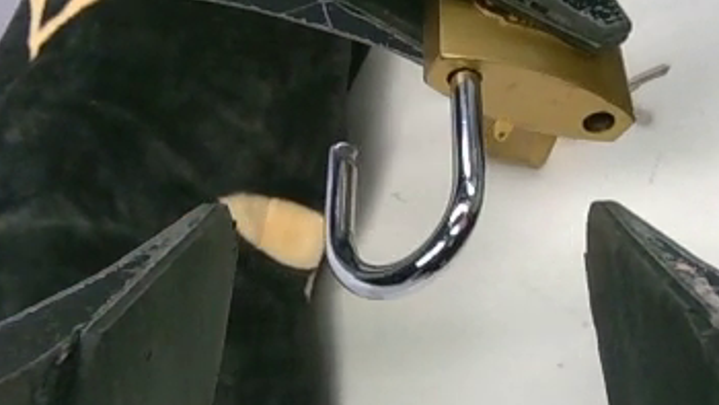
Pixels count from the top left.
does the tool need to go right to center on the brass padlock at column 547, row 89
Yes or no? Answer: Yes
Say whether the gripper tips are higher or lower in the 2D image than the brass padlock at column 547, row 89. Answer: Lower
